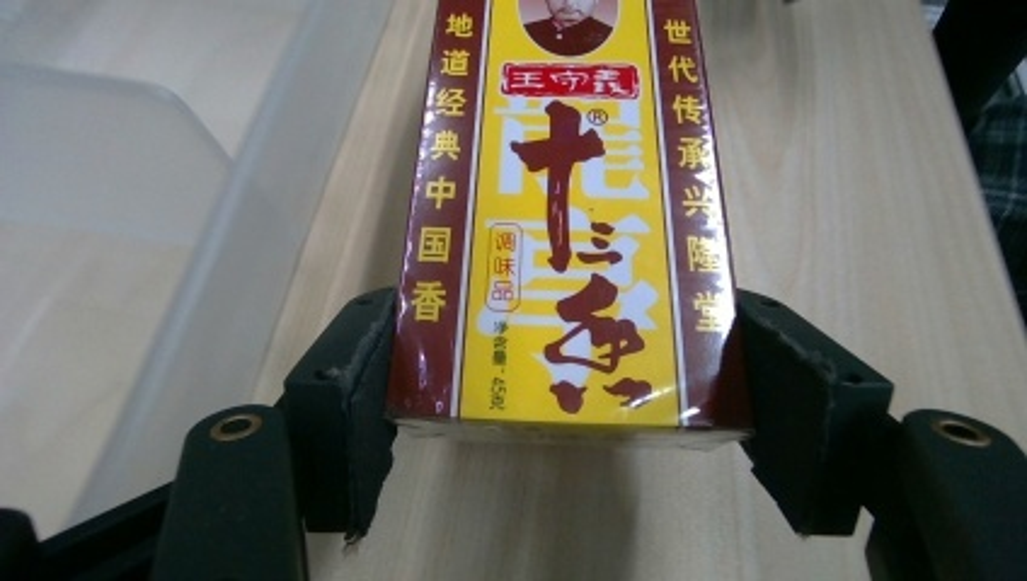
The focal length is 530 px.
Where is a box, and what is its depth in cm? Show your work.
Pixel: (567, 337)
Opposite edges: (410, 222), (723, 222)
Apparent span = 723 - 410 = 313 px
Actual span ≈ 5.5 cm
Depth = focal length · actual span / apparent span = 530 · 5.5 / 313 = 9.3 cm
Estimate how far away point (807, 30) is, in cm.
19.9
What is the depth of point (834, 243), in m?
0.157
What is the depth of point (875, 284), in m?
0.152
